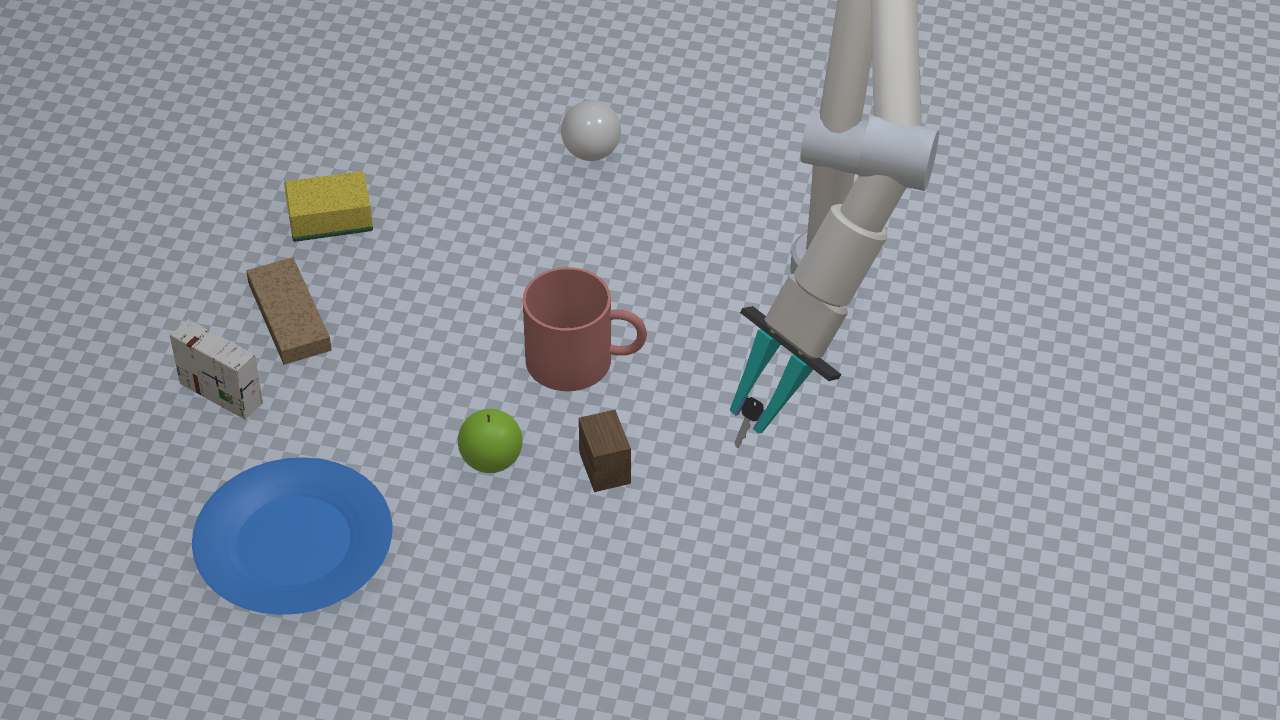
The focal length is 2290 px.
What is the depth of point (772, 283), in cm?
241.9
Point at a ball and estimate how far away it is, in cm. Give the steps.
Pixel: (591, 130)
Opposite edges: (591, 100), (591, 160)
Apparent size = 160 − 100 = 60 px
Physical size ≈ 6.5 cm
Depth = focal length × physical size ÷ apparent size = 2290 × 6.5 ÷ 60 = 248.1 cm
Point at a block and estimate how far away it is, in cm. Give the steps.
Pixel: (604, 450)
Opposite edges: (596, 414), (613, 487)
Apparent size = √((613 − 596)² + (487 − 414)²) = 75 px
Physical size ≈ 7.3 cm
Depth = focal length × physical size ÷ apparent size = 2290 × 7.3 ÷ 75 = 222.9 cm
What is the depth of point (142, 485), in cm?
222.8
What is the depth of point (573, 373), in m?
2.29
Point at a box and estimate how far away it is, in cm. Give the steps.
Pixel: (216, 369)
Opposite edges: (171, 343), (261, 393)
Apparent size = √((261 − 171)² + (393 − 343)²) = 103 px
Physical size ≈ 10.1 cm
Depth = focal length × physical size ÷ apparent size = 2290 × 10.1 ÷ 103 = 224.6 cm
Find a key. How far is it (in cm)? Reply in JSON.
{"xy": [750, 415], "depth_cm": 213.3}
